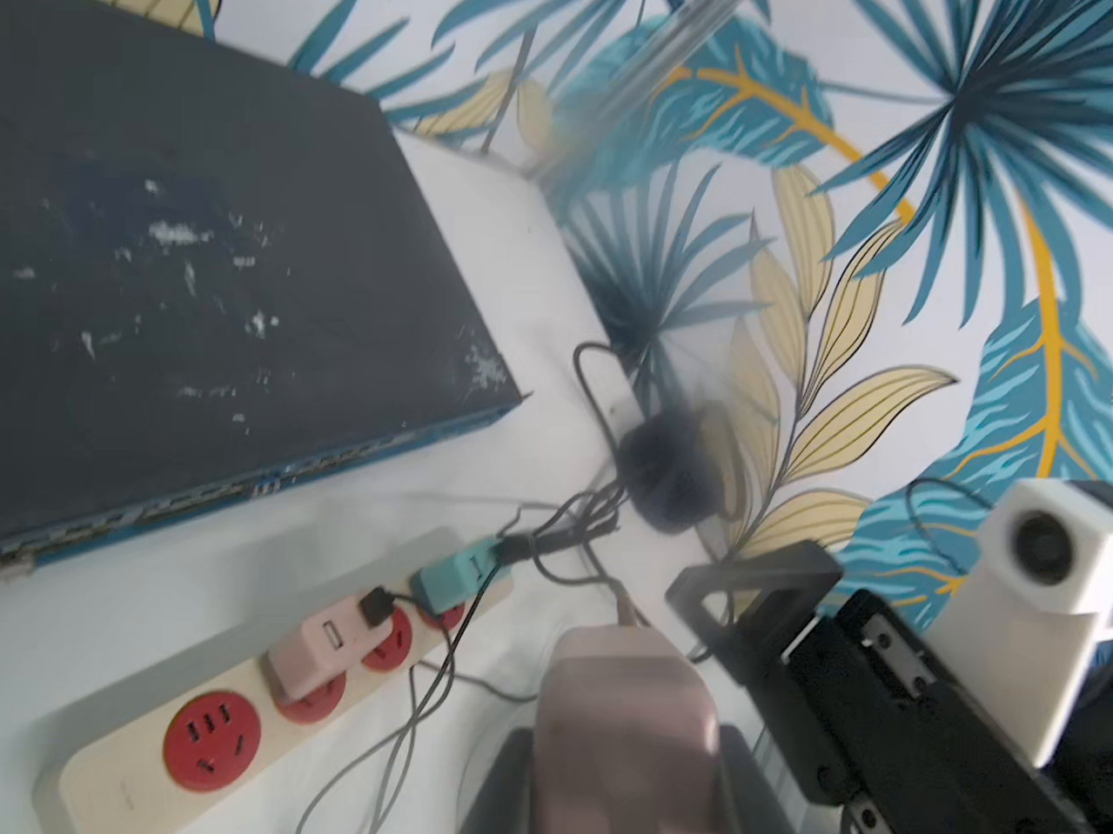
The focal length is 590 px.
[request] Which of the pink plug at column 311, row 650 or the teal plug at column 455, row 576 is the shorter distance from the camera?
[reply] pink plug
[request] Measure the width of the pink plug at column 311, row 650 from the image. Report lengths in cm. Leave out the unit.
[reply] 2.8
